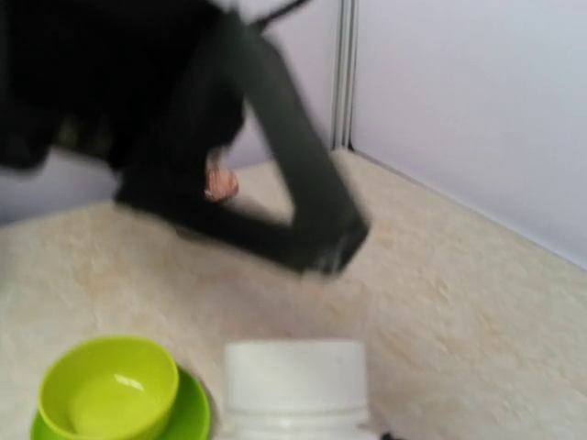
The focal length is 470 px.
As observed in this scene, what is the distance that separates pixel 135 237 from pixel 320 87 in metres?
0.520

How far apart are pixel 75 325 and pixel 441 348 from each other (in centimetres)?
39.0

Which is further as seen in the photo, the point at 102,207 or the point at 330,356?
the point at 102,207

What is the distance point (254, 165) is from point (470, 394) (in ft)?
1.936

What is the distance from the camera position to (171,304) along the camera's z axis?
515mm

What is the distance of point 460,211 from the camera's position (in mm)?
732

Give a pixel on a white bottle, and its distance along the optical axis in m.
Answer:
[295, 376], 0.077 m

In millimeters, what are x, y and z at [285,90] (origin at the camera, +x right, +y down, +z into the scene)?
(-1, -27, 96)

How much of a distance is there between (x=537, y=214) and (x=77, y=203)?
0.749 m

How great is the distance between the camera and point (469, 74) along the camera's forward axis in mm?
715

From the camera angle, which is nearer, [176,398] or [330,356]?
[330,356]

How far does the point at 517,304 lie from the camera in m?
0.523

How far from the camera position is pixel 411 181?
0.839m

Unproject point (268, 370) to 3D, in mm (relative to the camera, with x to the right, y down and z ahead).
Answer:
(-4, 26, 78)

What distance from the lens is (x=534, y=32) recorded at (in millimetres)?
598

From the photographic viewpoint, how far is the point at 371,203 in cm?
75.0

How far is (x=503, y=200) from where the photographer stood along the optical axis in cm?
72.1

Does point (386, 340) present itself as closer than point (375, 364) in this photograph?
No
